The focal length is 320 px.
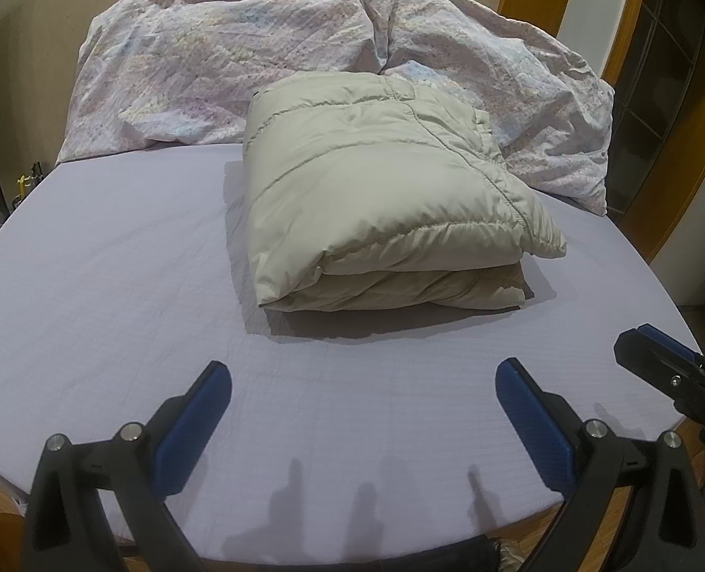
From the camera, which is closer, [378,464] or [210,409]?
[210,409]

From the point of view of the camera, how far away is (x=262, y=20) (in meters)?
0.36

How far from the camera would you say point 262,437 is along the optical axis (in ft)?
0.59

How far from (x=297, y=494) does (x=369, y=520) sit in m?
0.05

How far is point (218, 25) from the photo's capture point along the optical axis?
0.34 metres

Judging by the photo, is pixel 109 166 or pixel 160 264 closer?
pixel 160 264

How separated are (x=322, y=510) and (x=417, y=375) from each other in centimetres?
12.2

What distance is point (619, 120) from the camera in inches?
34.54

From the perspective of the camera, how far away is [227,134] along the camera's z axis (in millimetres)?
426

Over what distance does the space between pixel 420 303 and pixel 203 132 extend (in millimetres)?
414

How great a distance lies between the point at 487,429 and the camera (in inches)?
8.11

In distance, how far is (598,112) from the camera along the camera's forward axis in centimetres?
48.3

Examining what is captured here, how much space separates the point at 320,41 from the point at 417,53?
0.548ft

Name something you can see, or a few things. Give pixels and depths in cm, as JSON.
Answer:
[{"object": "folded jacket", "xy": [383, 186], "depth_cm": 20.3}, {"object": "far-edge duvet", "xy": [212, 57], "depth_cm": 35.8}]

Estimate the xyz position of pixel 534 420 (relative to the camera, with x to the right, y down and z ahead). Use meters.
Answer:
(0.054, 0.041, 0.078)

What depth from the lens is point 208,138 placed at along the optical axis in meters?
0.42

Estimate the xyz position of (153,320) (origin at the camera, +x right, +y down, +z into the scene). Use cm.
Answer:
(-15.8, 2.9, 21.7)
